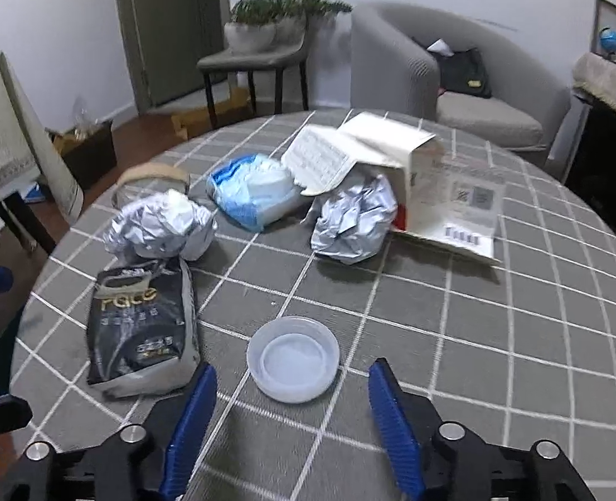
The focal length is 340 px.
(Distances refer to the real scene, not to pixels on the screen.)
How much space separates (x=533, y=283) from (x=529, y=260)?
0.84 inches

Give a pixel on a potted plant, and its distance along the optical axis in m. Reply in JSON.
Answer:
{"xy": [265, 35], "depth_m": 1.233}

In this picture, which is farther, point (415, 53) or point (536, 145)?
point (536, 145)

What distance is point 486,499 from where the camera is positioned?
49 millimetres

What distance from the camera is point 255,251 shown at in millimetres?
207

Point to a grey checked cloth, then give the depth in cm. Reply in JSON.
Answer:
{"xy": [488, 403], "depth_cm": 13.0}

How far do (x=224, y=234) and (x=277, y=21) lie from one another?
1388 mm

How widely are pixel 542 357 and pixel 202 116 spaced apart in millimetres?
1867

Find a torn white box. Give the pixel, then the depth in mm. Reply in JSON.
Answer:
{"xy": [382, 163], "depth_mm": 169}

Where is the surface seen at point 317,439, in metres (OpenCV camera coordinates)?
(0.004, 0.076, 0.123)

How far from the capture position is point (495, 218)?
202mm

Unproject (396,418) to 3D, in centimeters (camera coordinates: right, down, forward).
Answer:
(2.6, 4.7, 8.7)

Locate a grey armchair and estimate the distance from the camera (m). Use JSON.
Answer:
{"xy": [449, 74], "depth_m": 1.107}

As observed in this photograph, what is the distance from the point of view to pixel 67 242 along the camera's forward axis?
0.220m

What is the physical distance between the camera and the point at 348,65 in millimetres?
1498

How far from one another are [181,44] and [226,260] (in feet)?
8.655

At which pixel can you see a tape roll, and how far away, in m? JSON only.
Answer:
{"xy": [151, 173], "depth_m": 0.221}

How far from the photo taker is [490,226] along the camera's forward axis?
20.6 centimetres

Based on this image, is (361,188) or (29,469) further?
(361,188)

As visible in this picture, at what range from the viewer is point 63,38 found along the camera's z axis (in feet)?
4.341

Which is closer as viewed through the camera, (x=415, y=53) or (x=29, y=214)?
(x=29, y=214)

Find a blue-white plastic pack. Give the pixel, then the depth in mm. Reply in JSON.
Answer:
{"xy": [260, 194], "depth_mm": 215}

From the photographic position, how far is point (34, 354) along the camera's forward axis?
14.5 cm
